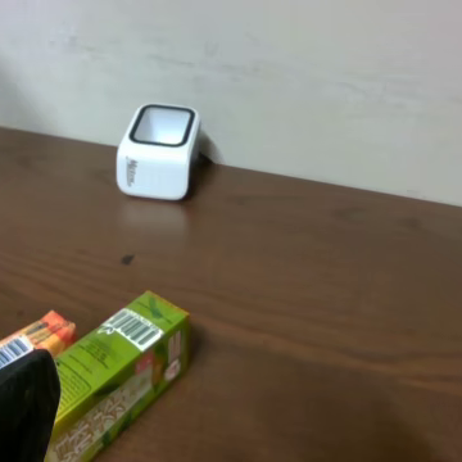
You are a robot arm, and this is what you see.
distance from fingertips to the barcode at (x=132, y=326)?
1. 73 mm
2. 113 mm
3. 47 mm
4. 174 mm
4
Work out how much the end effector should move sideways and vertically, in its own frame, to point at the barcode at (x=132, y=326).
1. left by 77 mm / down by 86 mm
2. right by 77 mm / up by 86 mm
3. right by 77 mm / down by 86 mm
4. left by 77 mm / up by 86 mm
1
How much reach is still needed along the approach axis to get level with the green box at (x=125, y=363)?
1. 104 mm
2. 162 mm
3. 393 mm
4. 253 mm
1
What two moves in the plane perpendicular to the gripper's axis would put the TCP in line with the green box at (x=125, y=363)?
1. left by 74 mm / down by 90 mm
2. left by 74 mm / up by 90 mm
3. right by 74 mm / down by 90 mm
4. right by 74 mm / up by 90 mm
1
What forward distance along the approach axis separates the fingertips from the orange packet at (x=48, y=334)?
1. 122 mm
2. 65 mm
1
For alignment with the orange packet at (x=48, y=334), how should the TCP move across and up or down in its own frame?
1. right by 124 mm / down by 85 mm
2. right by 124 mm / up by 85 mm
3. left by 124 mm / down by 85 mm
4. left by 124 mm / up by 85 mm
3
